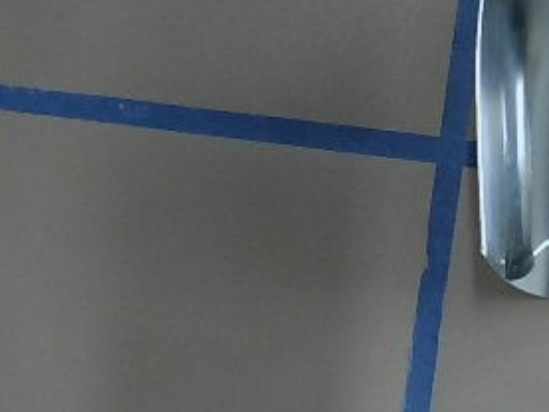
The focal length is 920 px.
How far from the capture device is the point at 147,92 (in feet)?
1.18

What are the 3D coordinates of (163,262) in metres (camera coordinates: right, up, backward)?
(-0.042, -0.022, -0.357)

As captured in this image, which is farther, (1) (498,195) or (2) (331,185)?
(2) (331,185)

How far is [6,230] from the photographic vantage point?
1.208 ft

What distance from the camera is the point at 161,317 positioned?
35.6cm

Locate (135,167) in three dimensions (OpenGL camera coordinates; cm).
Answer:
(-5.2, 1.5, -36.0)

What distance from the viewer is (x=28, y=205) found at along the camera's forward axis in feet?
1.20

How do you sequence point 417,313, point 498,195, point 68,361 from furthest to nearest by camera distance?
point 68,361
point 417,313
point 498,195

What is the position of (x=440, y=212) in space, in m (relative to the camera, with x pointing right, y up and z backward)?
(0.062, -0.003, -0.339)

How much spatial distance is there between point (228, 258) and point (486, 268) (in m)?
0.10

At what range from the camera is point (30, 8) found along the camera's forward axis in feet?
1.21

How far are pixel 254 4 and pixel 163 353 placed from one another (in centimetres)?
13.7

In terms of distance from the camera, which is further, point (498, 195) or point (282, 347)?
point (282, 347)

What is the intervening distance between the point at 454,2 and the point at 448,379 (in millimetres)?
141

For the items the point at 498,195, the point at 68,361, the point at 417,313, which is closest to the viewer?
the point at 498,195

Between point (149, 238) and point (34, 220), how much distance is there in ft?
0.15

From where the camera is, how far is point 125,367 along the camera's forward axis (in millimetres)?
358

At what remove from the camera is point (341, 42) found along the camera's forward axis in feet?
1.14

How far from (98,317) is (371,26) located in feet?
0.50

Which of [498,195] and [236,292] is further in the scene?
[236,292]

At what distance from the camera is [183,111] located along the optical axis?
35.7 centimetres

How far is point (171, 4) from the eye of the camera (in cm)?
36.0

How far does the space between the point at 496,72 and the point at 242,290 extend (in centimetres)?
12.5
